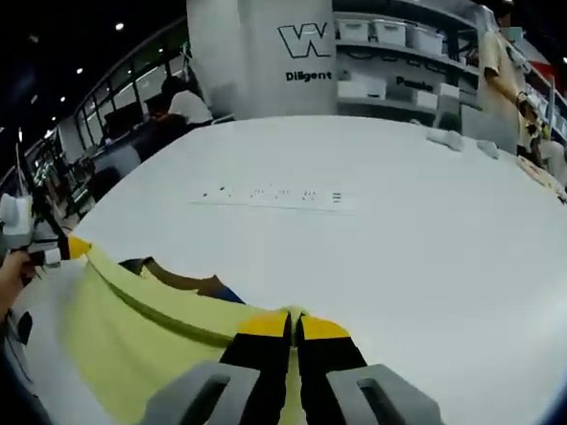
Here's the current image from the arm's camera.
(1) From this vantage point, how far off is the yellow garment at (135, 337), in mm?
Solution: 137 millimeters
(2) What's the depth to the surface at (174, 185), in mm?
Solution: 410 millimeters
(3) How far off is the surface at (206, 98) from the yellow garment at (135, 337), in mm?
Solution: 2424 millimeters
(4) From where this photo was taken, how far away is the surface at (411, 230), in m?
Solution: 0.226 meters
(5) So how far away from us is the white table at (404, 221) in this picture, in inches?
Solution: 9.5 inches
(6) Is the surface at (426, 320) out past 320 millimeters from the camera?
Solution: no
